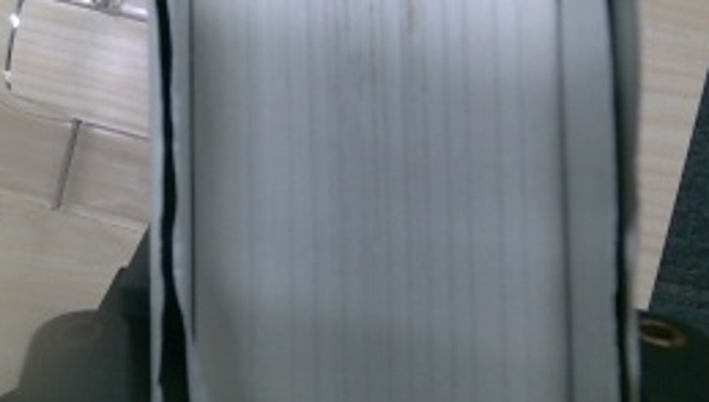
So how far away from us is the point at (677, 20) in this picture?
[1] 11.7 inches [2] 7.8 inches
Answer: 1
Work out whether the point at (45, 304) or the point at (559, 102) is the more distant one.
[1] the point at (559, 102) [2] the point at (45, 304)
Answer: 2
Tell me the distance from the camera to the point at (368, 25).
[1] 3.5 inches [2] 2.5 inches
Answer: 2
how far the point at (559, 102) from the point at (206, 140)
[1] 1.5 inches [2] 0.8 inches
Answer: 1
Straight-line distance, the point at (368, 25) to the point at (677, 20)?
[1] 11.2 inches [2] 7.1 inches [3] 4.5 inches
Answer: 1
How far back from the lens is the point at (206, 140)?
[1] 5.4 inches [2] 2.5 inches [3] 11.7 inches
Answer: 2
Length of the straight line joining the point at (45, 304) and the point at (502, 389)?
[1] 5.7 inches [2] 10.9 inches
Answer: 2
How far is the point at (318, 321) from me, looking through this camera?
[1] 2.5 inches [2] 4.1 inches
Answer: 1
